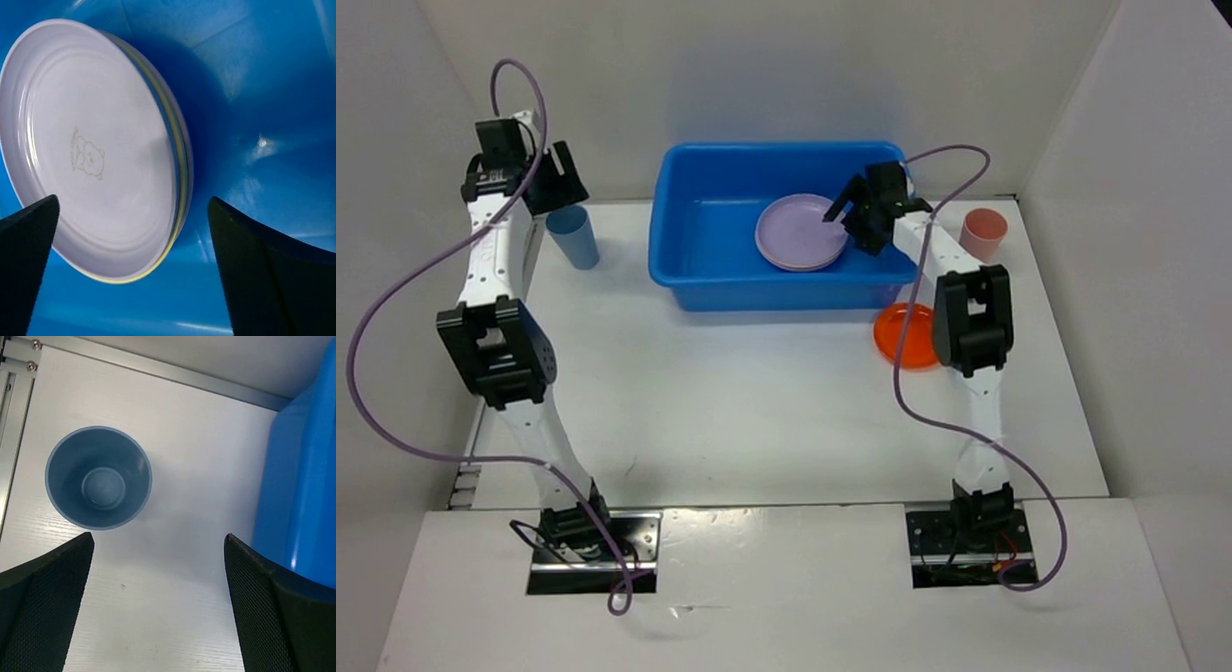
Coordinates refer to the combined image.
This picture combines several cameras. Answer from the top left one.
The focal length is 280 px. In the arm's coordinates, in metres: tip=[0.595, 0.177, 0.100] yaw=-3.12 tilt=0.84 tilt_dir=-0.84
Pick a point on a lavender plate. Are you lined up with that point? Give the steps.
Lavender plate: at (88, 148)
Spot straight below the gripper: (171, 182)
Offset right in the image ≈ -0.083 m
Offset up in the image ≈ 0.012 m
Image right, in the arm's axes = (cos(yaw), sin(yaw)) = (cos(-3.12), sin(-3.12)) = (-1.000, -0.022)
Image up, in the arm's axes = (-sin(yaw), cos(yaw)) = (0.022, -1.000)
Move = offset right × image right + offset up × image up = -0.083 × (-1.000, -0.022) + 0.012 × (0.022, -1.000) = (0.083, -0.010) m
New position = tip + move = (0.595, 0.177) + (0.083, -0.010) = (0.678, 0.167) m
Length of the move = √(0.083² + (-0.010)²) = 0.084 m
Lined up (within 0.02 m)? 0.084 ≥ 0.02, so no
